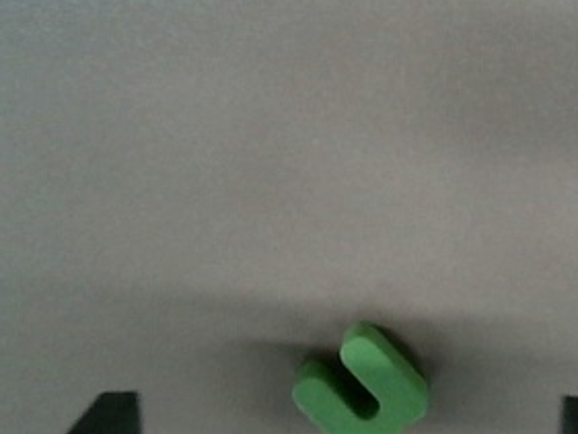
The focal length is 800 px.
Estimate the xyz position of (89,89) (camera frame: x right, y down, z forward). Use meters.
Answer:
(-0.042, -0.027, 0.173)

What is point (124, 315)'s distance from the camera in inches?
7.39

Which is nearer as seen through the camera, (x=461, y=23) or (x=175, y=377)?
(x=461, y=23)

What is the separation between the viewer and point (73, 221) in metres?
0.183

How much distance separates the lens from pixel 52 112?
0.176 m

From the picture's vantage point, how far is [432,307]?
0.175 m

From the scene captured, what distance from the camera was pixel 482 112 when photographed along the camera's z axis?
161 mm

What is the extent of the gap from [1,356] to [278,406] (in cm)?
6.5

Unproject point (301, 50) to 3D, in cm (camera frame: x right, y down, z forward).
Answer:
(0.3, -3.4, 16.3)

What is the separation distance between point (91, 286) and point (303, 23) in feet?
0.249

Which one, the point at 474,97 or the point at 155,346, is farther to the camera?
the point at 155,346

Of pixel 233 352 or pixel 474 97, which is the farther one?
pixel 233 352

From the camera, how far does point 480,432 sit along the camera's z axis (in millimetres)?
182

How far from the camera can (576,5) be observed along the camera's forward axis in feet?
0.495

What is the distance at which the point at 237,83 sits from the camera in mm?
168

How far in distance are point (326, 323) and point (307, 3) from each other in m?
0.070

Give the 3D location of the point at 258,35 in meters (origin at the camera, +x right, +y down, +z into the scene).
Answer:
(-0.006, -0.037, 0.164)

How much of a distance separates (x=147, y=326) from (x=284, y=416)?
3.8 centimetres

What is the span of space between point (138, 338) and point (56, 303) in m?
0.020

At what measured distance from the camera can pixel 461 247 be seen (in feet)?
0.558

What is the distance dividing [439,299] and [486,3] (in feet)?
0.212
